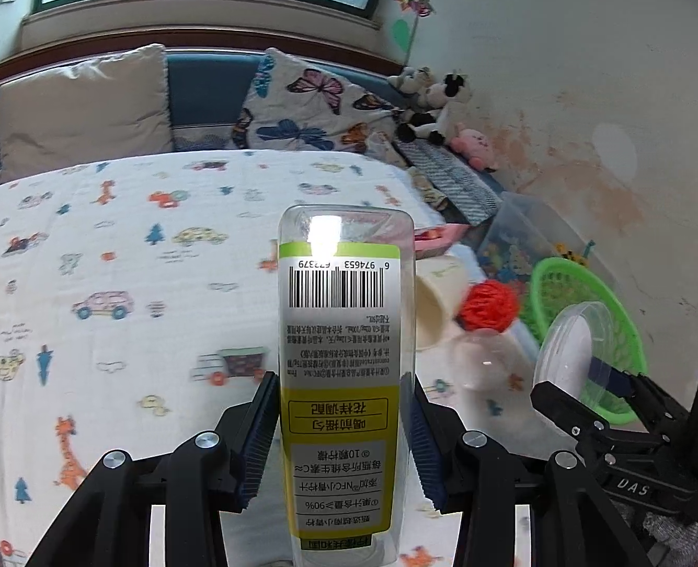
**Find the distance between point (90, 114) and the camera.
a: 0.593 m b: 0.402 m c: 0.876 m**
a

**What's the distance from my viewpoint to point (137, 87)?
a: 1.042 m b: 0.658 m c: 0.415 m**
b

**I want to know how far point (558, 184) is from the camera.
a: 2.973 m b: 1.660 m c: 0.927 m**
c

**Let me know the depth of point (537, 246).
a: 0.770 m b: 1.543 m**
a

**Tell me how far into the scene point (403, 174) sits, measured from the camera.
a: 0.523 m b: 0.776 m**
a

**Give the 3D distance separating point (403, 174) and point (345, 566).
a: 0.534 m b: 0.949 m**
a

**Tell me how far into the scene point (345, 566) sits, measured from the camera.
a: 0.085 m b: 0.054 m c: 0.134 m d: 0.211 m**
a

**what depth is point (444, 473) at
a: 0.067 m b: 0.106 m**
a

